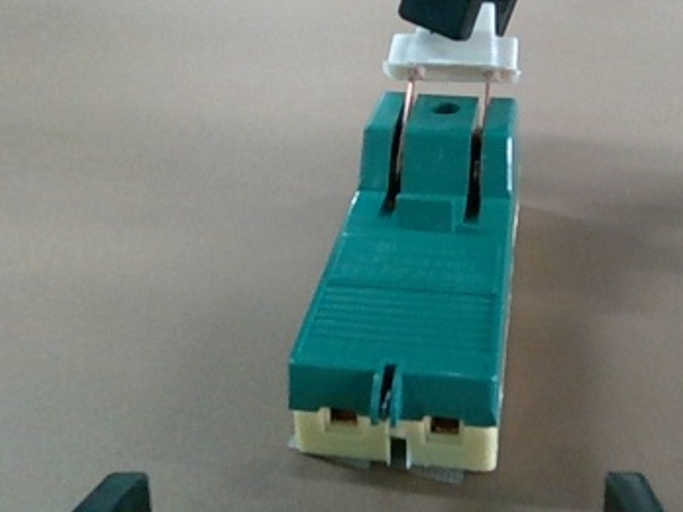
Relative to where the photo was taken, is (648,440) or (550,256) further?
(550,256)

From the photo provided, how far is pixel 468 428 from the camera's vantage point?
0.155m

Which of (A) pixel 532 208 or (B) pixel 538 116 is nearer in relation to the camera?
(A) pixel 532 208

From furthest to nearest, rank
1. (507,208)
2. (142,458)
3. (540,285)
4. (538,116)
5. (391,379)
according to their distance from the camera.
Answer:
1. (538,116)
2. (540,285)
3. (507,208)
4. (142,458)
5. (391,379)

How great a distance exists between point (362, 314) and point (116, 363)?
0.073 meters

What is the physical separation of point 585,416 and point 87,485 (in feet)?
0.368

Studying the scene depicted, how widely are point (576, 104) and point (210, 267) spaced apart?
187mm

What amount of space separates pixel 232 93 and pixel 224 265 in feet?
0.480

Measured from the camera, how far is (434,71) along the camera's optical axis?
22.0cm

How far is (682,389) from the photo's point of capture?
0.180 metres

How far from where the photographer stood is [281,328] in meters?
0.213

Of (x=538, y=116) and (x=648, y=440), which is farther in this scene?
(x=538, y=116)

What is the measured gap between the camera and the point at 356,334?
16.3 cm

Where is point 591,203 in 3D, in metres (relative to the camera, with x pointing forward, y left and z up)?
(0.259, -0.088, 0.019)

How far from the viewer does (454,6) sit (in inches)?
8.09

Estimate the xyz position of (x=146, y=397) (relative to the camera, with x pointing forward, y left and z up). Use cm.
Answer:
(19.3, 4.7, -3.4)

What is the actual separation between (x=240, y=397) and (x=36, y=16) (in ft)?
1.237

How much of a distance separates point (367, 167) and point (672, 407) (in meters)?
0.100

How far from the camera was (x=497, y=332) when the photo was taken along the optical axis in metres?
0.161

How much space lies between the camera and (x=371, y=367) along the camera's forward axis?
0.155 meters

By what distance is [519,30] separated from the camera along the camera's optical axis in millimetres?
425

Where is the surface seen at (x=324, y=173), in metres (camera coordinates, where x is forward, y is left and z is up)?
(0.289, 0.005, 0.031)

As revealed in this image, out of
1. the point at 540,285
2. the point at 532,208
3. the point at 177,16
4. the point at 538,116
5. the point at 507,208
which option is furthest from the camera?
the point at 177,16
